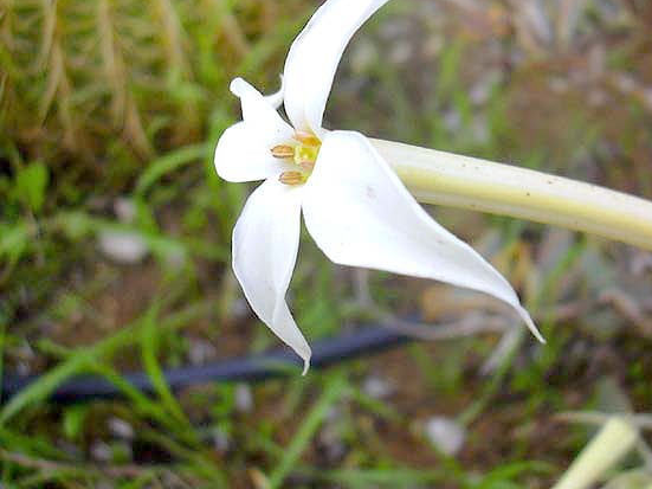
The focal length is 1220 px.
Between the point at <34, 29> and the white flower, which is further from where the shot was taken?
Answer: The point at <34, 29>
Find the distance between the point at <180, 97> and the curved white petal seen at <388, 222>.
Answer: 239 mm
Estimate the distance from the camera to the curved white petal seen at <388, 222>.
Answer: 206 mm
How far away does the point at <227, 43> sit from the point where this was shot?
Answer: 450 mm
From where this photo was taken, how far away is the point at <460, 263>?
Answer: 201 mm
How far away does the point at <180, 97> sit from the point where this was shot?
Answer: 430 mm
Between the point at <460, 263> and the white flower seen at <333, 171>, how far is it?
Answer: 31 mm
